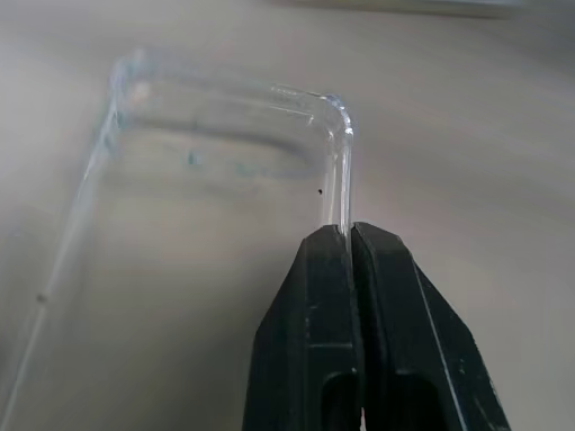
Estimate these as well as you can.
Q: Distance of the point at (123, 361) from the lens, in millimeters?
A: 98
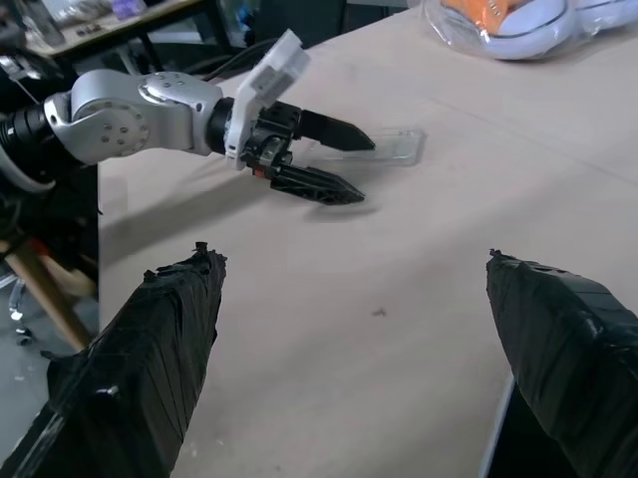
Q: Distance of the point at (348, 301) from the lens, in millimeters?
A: 254
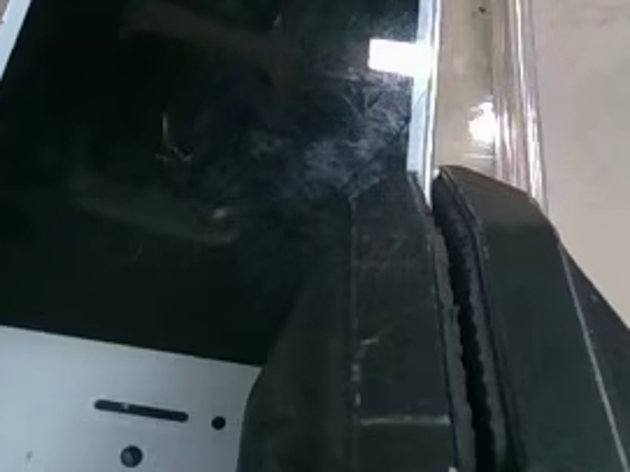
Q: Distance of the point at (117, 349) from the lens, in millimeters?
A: 101
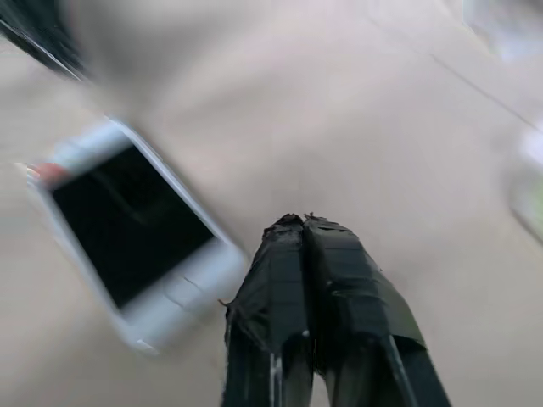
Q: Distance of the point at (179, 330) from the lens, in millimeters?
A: 137
